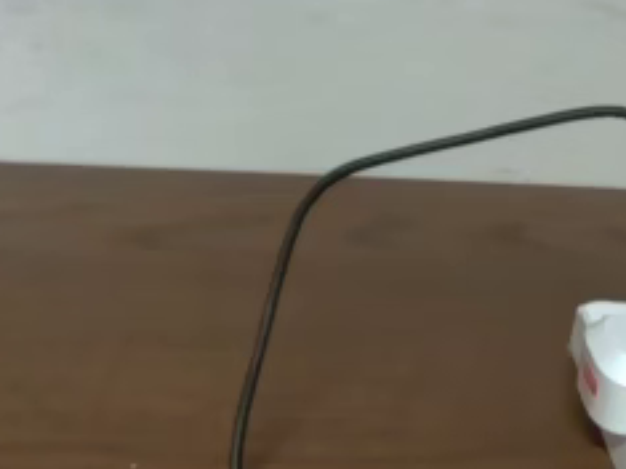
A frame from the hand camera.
Of the point at (406, 465) and the point at (408, 299), the one sitting further away is the point at (408, 299).
The point at (611, 105) is at a depth of 583 millimeters.
For the point at (161, 142) versus the point at (590, 371), closer to the camera is the point at (590, 371).
Checking the point at (206, 89) against the point at (139, 267), the one with less depth is the point at (139, 267).
